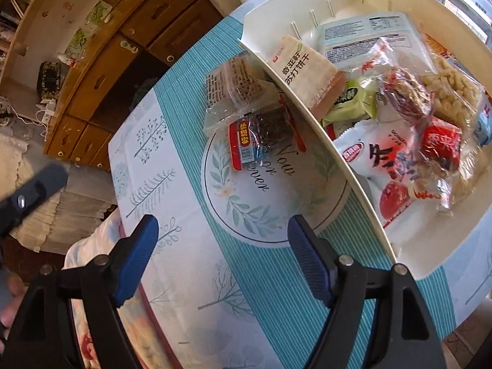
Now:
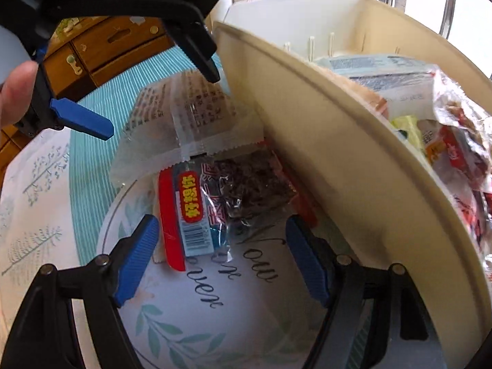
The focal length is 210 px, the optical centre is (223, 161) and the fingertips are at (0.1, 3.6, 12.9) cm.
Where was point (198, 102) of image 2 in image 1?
[241, 84]
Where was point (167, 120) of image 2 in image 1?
[228, 98]
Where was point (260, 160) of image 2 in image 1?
[278, 113]
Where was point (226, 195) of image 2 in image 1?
[260, 133]
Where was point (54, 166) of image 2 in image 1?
[156, 132]
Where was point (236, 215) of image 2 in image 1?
[265, 142]
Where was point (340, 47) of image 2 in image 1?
[341, 6]
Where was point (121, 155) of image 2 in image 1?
[207, 122]
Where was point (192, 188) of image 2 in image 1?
[244, 129]
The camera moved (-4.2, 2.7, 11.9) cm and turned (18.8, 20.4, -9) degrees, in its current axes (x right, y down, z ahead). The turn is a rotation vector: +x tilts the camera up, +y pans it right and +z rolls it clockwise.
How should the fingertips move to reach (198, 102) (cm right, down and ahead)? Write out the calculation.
In image 1: (241, 84)
Lens distortion: small
With the camera's turn undone = (241, 84) rotated by (-18.8, -20.4, 9) degrees = (172, 153)
Disparity in y = 153 − 102 = 51 px
Pixels from centre = 153 − 161 = -8 px
Depth = (focal length × move down − pixels from centre × move ahead) / disparity = (210 × 2.7 − (-8) × 11.9) / 51 = (567 − (-95.2)) / 51 = 662.2 / 51 = 13.0 cm
Right of the camera ≈ -1.6 cm
Down from the camera ≈ -3.8 cm
From the fingertips = (right, down, depth) − fingertips = (-1.6, -3.8, 13.0) − (0.1, 3.6, 12.9) = (-1.7, -7.4, 0.1) cm
Between the fingers? no
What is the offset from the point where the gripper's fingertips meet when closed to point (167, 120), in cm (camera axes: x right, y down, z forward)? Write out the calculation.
In image 1: (228, 98)
Lens distortion: small
With the camera's turn undone = (228, 98) rotated by (-18.8, -20.4, 9) degrees = (156, 163)
Disparity in y = 163 − 120 = 43 px
Pixels from centre = 163 − 161 = 2 px
Depth = (focal length × move down − pixels from centre × move ahead) / disparity = (210 × 2.7 − 2 × 11.9) / 43 = (567 − 23.8) / 43 = 543.2 / 43 = 12.6 cm
Right of the camera = (x − centre x) × depth / focal length = (167 − 223) × 12.6 / 210 = -3.4 cm
Down from the camera = (y − centre y) × depth / focal length = (120 − 161) × 12.6 / 210 = -2.5 cm
From the fingertips = (right, down, depth) − fingertips = (-3.4, -2.5, 12.6) − (0.1, 3.6, 12.9) = (-3.5, -6.1, -0.3) cm
Between the fingers? no
